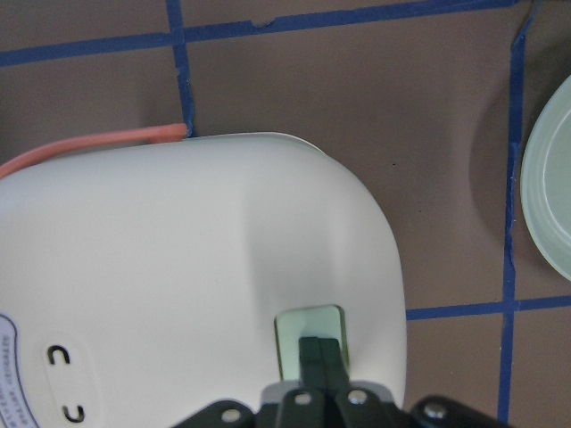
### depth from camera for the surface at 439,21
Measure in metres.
I'd estimate 0.291 metres.

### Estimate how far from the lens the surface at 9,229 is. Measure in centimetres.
Looks like 14.9 centimetres.

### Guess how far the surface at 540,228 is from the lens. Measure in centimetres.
30.7 centimetres or so.

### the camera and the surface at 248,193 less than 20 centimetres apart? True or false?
true

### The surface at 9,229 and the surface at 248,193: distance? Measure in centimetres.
Close to 8.8 centimetres.

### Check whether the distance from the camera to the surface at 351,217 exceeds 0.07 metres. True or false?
true

